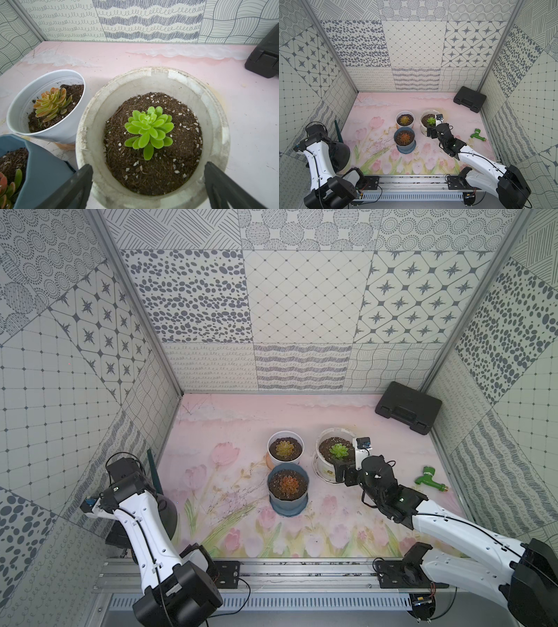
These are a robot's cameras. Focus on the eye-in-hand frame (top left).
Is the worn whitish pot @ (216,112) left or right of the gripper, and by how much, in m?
right 0.076
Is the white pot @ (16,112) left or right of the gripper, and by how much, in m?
left 0.229
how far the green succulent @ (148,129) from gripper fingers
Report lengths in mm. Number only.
54
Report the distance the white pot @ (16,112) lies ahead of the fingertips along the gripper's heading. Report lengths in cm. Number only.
11.1
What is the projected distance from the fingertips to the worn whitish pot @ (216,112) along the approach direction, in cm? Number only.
5.0
